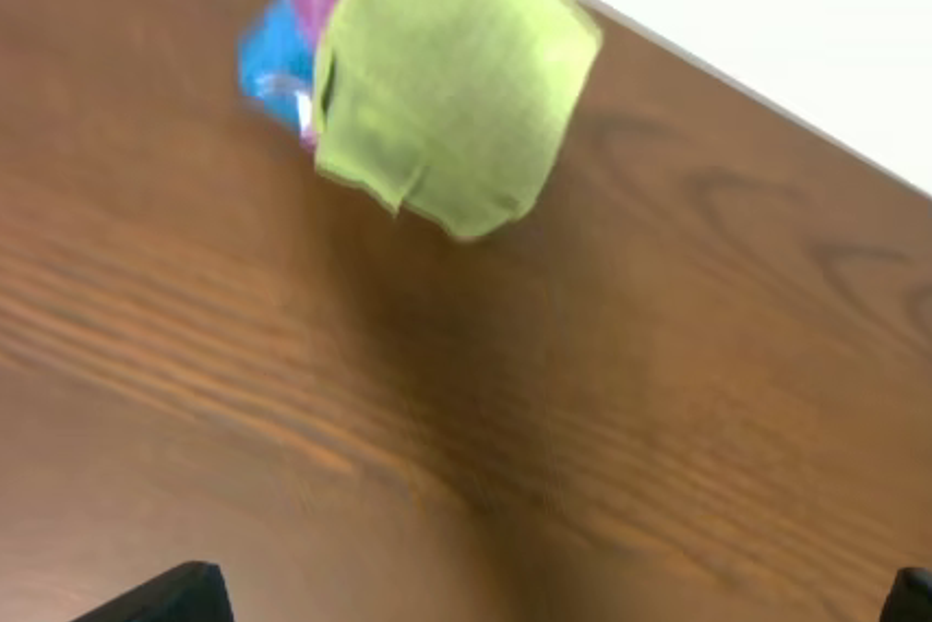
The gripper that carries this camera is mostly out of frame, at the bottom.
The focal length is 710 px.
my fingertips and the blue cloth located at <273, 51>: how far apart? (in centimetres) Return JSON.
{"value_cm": 36.2}
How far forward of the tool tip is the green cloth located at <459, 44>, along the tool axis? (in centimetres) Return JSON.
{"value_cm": 29.8}
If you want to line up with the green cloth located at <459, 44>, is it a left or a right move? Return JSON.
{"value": "left"}
